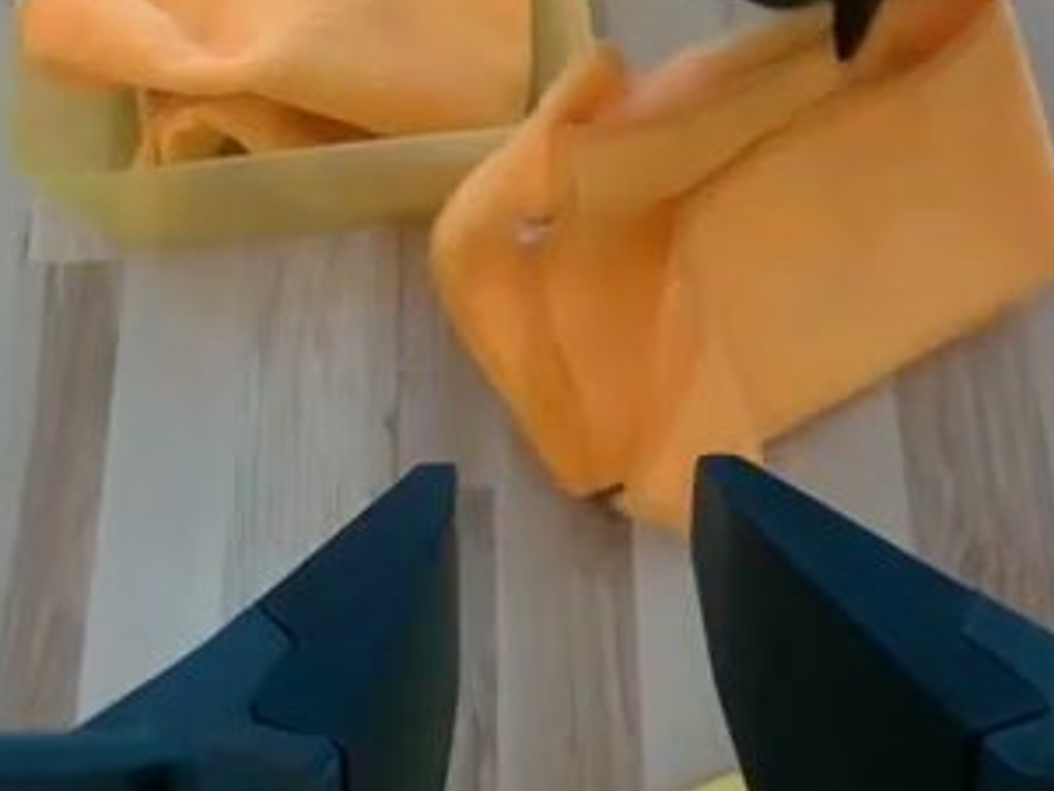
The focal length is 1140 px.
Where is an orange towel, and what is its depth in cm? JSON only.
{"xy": [761, 215], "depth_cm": 35.2}
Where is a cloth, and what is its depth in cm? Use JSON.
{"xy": [302, 5], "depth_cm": 36.3}
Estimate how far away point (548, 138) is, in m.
0.333
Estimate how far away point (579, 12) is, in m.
0.407
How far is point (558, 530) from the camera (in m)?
0.361
